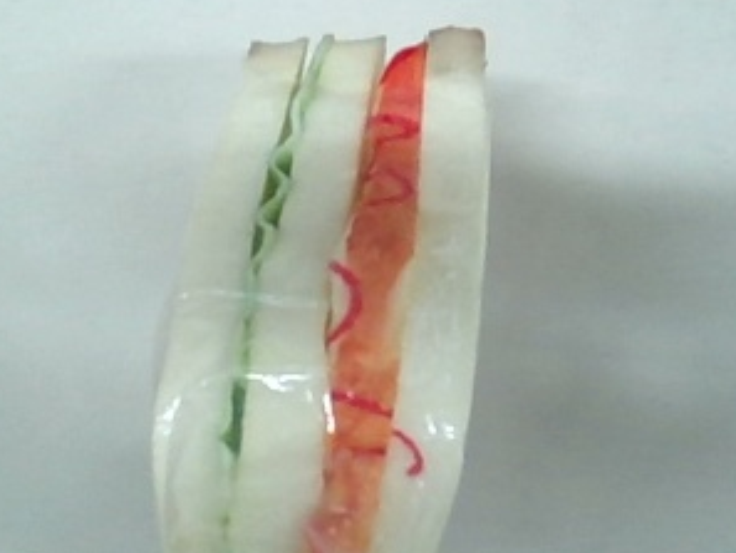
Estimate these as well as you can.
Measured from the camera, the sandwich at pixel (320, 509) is 131 millimeters away.
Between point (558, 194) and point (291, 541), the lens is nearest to point (291, 541).
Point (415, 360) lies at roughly 144 millimeters from the camera.
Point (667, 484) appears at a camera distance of 269 millimeters.
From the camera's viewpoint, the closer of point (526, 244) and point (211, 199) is point (211, 199).
